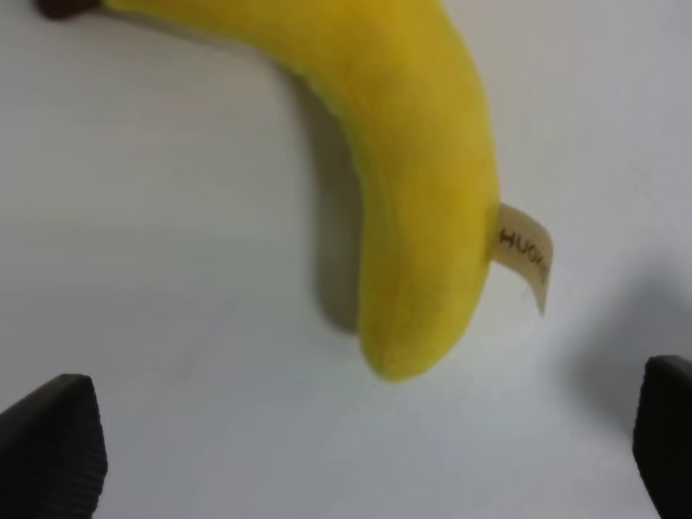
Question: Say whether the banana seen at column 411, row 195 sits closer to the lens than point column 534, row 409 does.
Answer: yes

